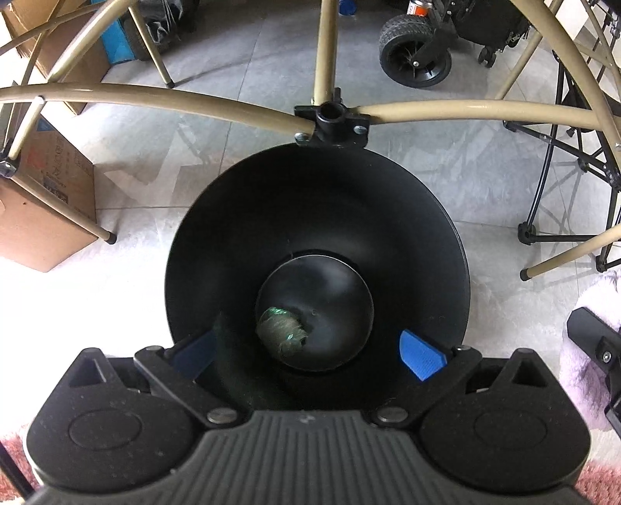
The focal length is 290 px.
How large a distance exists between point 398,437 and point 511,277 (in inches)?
21.95

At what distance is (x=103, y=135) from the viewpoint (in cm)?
56.1

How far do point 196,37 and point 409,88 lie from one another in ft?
2.156

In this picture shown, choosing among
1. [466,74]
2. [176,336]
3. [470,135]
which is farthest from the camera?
[466,74]

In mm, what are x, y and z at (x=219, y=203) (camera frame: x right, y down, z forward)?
(-70, -44, 219)

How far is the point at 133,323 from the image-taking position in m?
0.447

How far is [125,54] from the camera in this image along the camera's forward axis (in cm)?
60.9

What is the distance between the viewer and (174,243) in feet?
0.627

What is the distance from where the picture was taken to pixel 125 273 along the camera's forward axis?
471mm

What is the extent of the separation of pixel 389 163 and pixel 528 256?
47.7cm

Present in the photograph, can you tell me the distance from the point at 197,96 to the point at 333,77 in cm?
9.5

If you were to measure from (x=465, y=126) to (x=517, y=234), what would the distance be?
27.3cm

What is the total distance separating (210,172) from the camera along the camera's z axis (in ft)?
1.707

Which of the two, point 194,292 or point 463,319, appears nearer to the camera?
point 463,319

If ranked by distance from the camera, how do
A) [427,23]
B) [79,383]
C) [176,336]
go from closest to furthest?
[79,383] → [176,336] → [427,23]

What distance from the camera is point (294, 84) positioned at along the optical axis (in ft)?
1.899

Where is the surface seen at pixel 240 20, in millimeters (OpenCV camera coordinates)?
(-218, -759, 670)

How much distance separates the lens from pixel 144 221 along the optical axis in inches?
19.56

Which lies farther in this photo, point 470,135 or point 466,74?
point 466,74

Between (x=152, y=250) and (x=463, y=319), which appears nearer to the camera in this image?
(x=463, y=319)

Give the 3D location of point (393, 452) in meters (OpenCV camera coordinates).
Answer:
(0.017, 0.039, 0.047)

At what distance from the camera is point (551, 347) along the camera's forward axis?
1.392 feet

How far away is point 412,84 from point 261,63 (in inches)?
14.72
